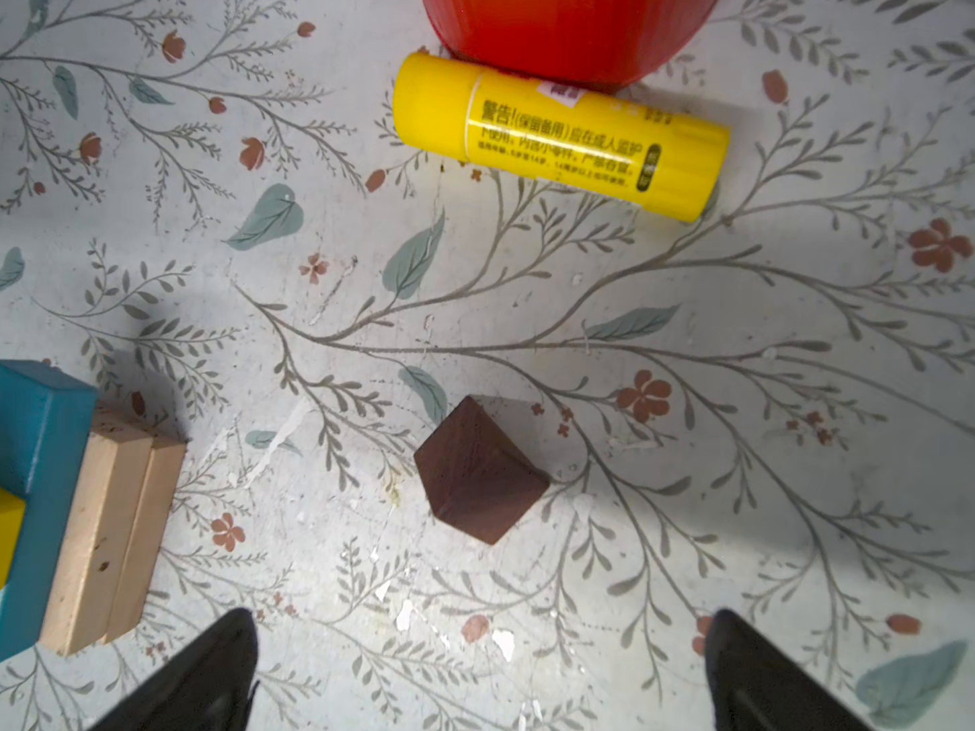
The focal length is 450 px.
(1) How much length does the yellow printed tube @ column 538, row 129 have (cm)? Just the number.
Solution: 9.5
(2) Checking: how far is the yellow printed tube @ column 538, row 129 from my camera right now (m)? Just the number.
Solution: 0.128
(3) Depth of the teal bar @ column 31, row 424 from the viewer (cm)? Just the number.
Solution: 14.1
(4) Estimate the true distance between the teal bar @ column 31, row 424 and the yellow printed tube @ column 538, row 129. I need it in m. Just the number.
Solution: 0.176
